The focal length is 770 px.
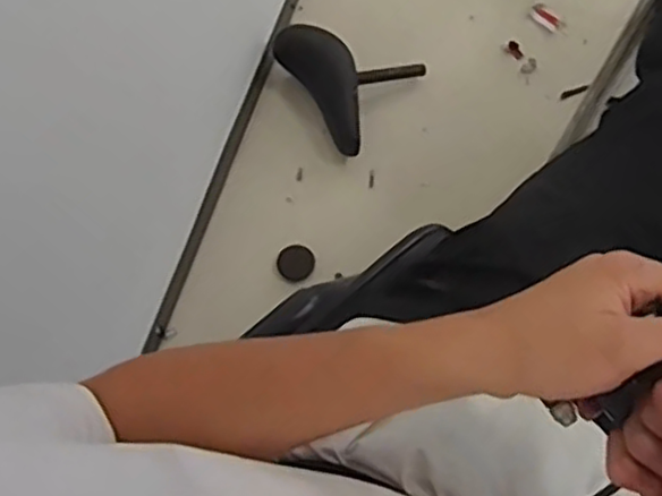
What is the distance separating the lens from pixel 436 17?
1297 mm

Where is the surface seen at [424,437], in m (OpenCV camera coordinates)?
(0.056, 0.113, 0.458)

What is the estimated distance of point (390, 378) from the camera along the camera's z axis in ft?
1.247

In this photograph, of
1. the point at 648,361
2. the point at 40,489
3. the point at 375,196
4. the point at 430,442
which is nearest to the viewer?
the point at 40,489

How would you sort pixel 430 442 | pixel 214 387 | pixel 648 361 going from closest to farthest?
pixel 648 361
pixel 214 387
pixel 430 442

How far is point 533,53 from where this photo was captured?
49.64 inches

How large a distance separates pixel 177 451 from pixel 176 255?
2.412ft

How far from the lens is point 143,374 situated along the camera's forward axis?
430mm

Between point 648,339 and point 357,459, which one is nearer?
point 648,339

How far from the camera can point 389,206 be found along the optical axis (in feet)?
3.889

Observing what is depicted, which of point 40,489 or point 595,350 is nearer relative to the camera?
point 40,489

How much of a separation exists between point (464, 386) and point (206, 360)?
0.466 feet

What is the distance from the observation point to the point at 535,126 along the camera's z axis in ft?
3.943

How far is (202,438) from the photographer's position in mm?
400

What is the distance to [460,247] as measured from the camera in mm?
603

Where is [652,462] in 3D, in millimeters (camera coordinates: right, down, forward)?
(153, 102, 359)

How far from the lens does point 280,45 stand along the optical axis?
3.988 feet

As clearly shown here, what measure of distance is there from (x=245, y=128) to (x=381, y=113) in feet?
0.723

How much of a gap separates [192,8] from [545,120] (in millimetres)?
568

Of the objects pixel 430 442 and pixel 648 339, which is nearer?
pixel 648 339

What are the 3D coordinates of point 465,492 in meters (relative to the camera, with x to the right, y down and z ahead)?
(0.075, 0.137, 0.429)

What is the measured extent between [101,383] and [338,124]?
0.798 meters

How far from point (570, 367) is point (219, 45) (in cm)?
89.2
